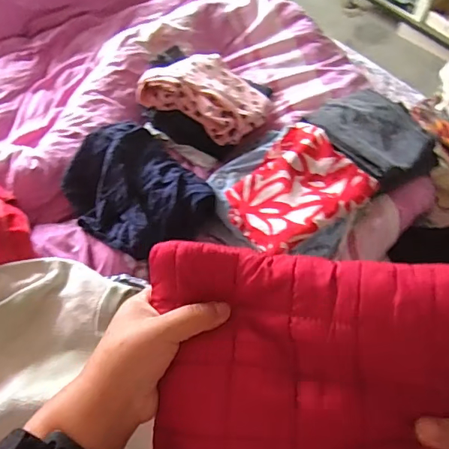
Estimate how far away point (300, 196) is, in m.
0.75
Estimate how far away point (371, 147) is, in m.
0.86
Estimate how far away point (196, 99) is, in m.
0.85
